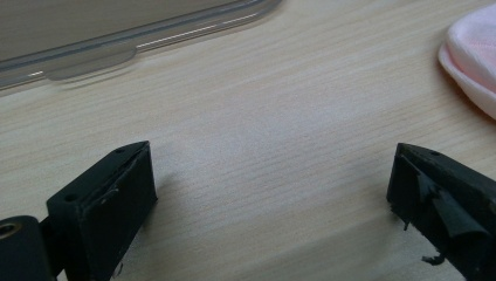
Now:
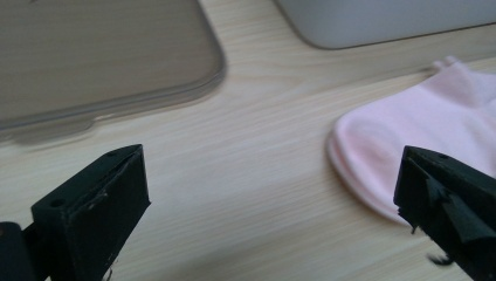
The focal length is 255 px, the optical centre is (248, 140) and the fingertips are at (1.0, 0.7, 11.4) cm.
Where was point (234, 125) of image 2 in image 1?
[309, 46]
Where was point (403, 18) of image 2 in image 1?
out of view
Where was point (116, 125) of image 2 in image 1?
[162, 55]
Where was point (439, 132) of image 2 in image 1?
out of view
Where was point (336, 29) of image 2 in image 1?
out of view
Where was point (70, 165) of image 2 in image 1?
[115, 103]
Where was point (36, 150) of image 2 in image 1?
[76, 87]
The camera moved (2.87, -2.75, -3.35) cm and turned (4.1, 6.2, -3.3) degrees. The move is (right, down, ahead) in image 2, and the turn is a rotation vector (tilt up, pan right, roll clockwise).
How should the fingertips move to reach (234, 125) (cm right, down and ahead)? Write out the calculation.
Match in image 1: (309, 46)
Lens distortion: small
Corrected for the turn = (309, 46) rotated by (-4.1, -6.2, 3.3) degrees = (284, 71)
Shift in y = 71 - 125 = -54 px
Pixels from centre = 71 - 140 = -69 px
Depth = (focal length * move down - pixels from centre * move ahead) / shift = (255 * (-2.75) - (-69) * (-3.35)) / (-54) = (-701.25 - 231.15) / (-54) = -932.4 / (-54) = 17.3 cm
Right of the camera = (x - centre x) * depth / focal length = (234 - 248) * 17.3 / 255 = -0.9 cm
Down from the camera = (y - centre y) * depth / focal length = (125 - 140) * 17.3 / 255 = -1.0 cm
From the fingertips = (right, down, depth) - fingertips = (-0.9, -1.0, 17.3) - (1.0, 0.7, 11.4) = (-1.9, -1.7, 5.9) cm
Between the fingers? no
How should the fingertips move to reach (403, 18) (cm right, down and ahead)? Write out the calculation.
Match in image 1: out of view, so can't triangulate
Estimated depth: about 21.2 cm
Right of the camera: about 13.0 cm
Down from the camera: about -10.3 cm
From the fingertips = (right, down, depth) - fingertips = (13.0, -10.3, 21.2) - (1.0, 0.7, 11.4) = (12.0, -11.0, 9.8) cm
Between the fingers? no
